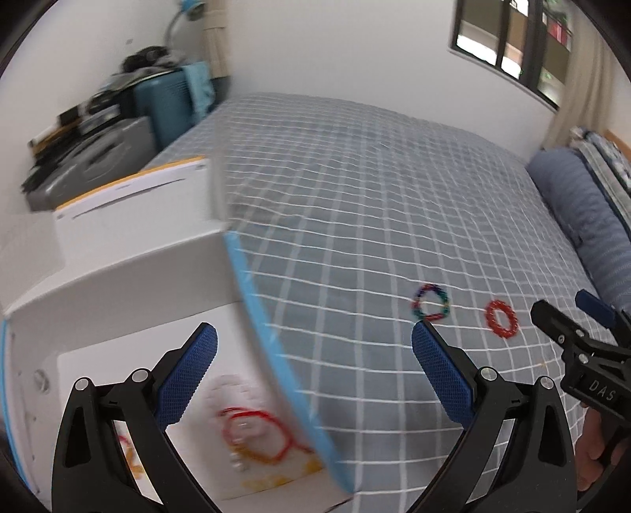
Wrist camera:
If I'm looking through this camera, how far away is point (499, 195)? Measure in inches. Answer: 24.7 inches
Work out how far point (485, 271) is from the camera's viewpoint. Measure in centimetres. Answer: 37.7 centimetres
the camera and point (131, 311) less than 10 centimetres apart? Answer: no
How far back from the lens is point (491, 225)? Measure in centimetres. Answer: 49.3 centimetres
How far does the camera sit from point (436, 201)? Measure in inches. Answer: 21.0 inches
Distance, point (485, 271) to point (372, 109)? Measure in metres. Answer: 0.814 metres
